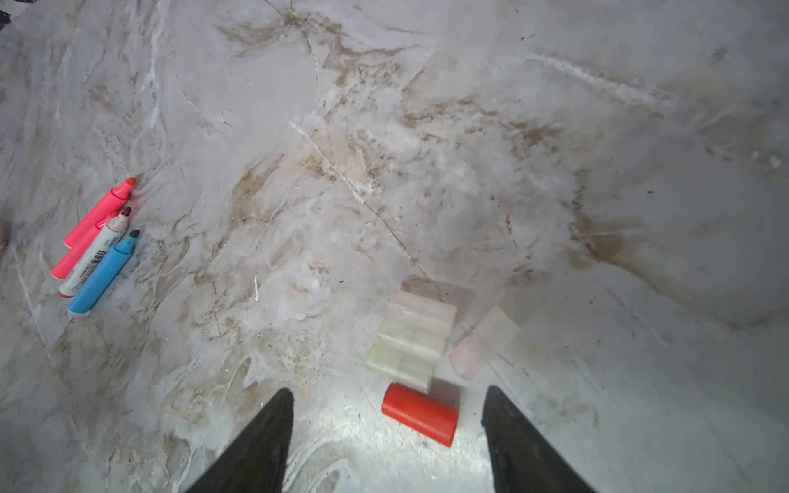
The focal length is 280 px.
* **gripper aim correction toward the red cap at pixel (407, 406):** 1cm right, then 5cm down.
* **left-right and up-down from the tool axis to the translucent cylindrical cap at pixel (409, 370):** 1cm right, then 4cm down.
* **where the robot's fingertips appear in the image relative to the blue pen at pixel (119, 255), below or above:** Below.
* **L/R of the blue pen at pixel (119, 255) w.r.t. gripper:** Left.
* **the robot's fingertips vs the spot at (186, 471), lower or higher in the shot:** Higher.
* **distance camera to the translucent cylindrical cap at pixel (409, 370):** 15cm.
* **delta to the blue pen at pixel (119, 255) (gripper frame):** 26cm left, then 4cm down, then 16cm forward.
